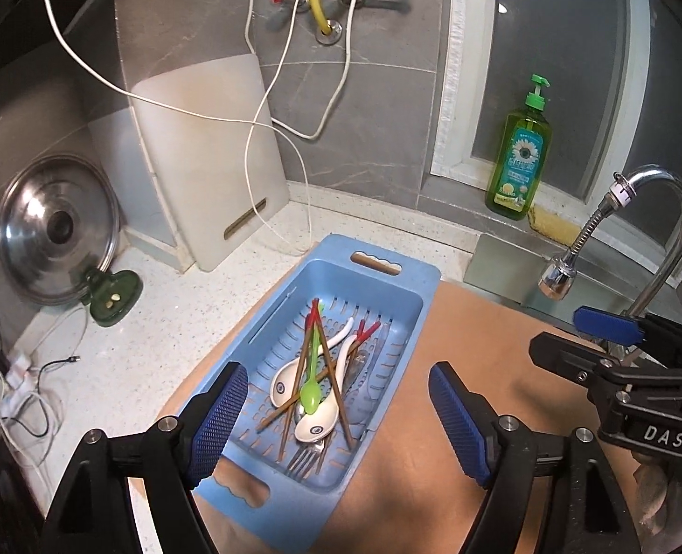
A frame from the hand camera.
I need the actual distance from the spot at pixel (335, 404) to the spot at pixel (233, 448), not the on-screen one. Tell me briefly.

12.6 centimeters

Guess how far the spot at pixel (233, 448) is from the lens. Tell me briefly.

Estimated at 21.6 centimeters.

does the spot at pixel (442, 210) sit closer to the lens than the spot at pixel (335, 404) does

No.

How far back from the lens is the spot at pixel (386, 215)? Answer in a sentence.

I'd say 57.2 centimeters.

